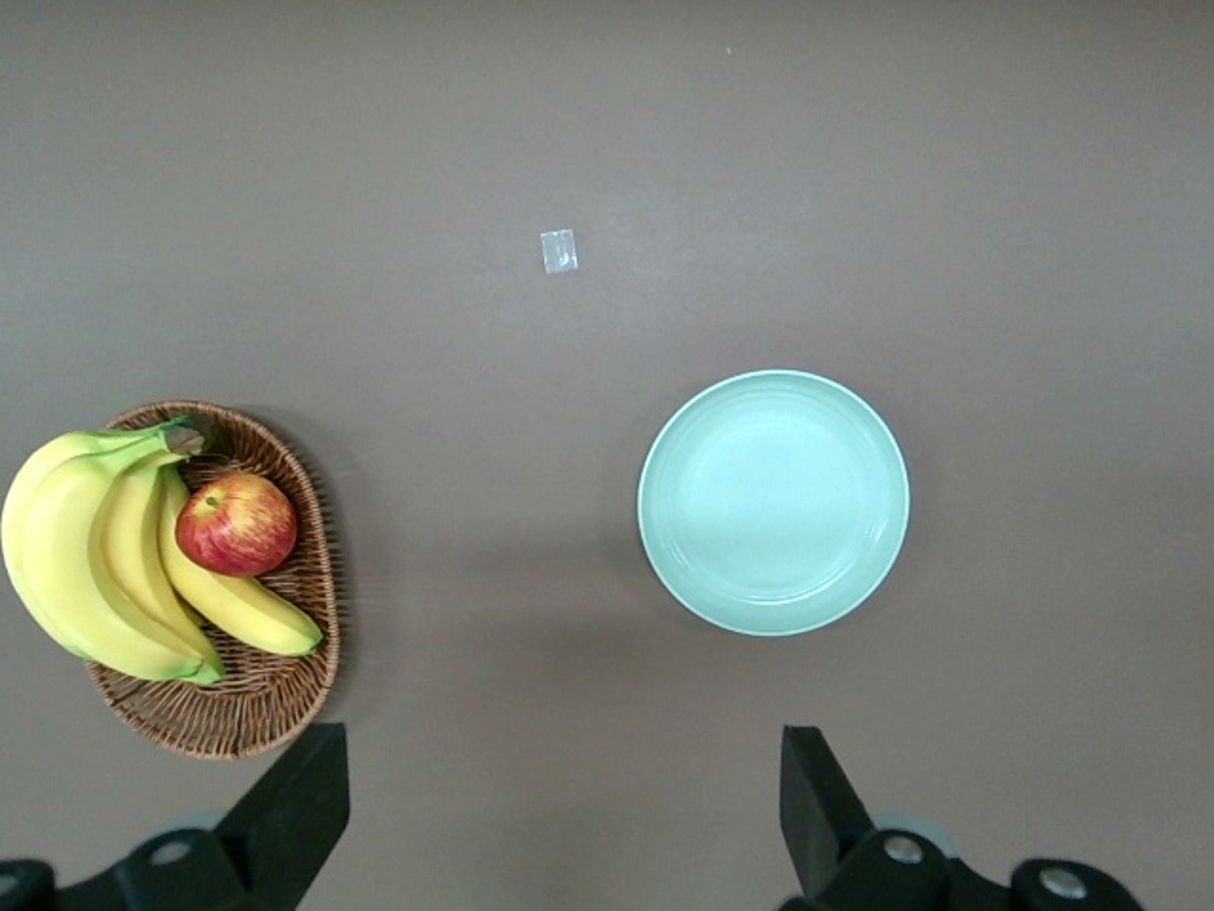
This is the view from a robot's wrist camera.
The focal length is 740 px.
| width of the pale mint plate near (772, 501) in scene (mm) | 196 |
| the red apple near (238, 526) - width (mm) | 72 |
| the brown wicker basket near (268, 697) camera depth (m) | 0.577 |
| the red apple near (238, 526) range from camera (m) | 0.510 |
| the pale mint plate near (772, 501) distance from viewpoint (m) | 0.557 |
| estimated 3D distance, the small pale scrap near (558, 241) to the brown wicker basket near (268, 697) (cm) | 42.0 |
